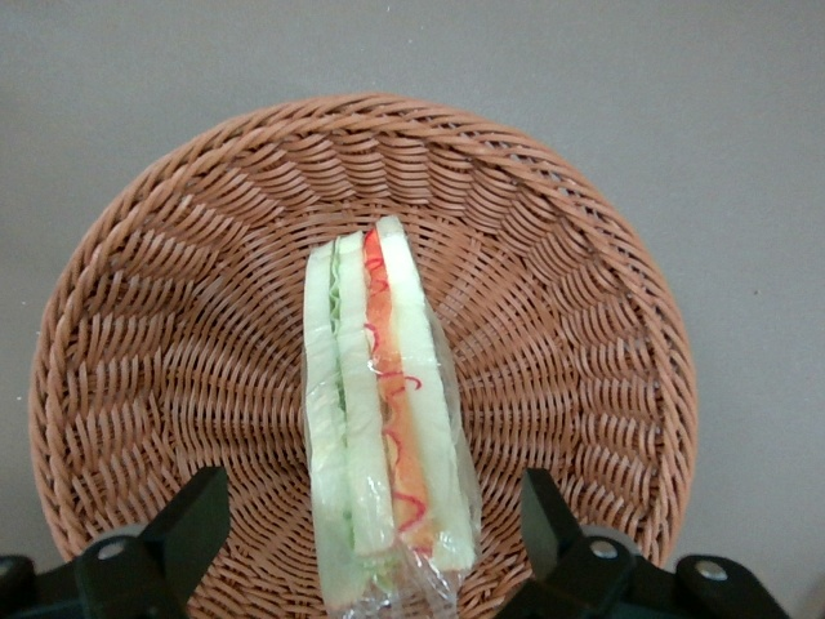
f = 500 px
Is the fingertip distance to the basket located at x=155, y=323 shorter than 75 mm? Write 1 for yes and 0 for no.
0
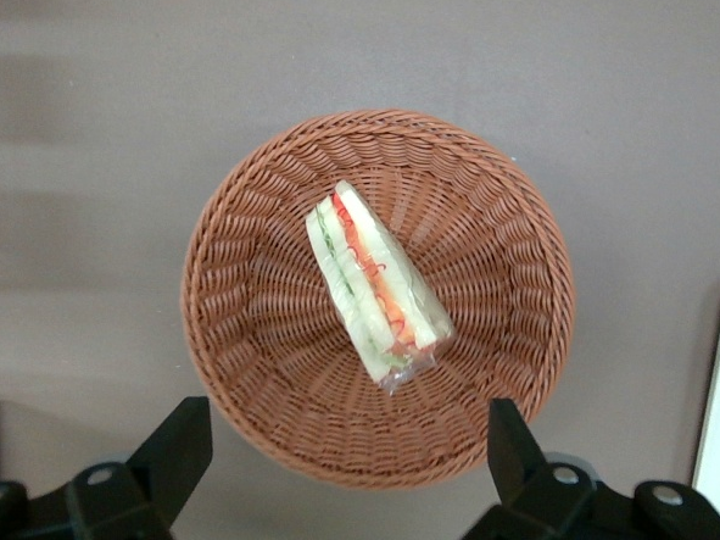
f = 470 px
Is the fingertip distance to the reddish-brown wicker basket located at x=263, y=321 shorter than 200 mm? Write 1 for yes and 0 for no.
0
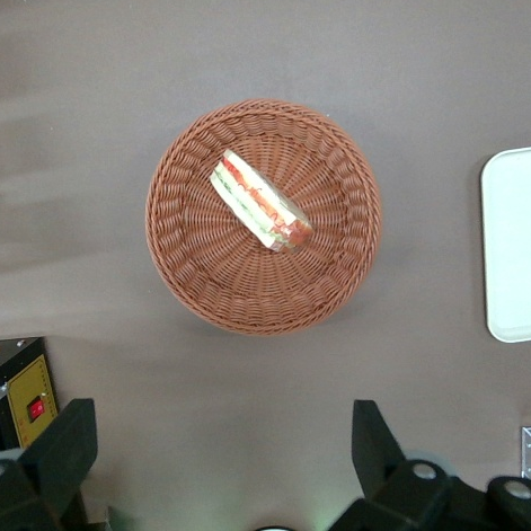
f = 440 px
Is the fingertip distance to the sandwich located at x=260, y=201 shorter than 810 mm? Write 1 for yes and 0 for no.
1
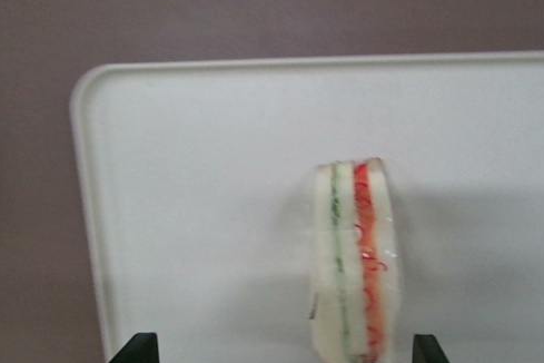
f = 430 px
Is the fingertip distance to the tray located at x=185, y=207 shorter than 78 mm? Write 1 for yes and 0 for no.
0
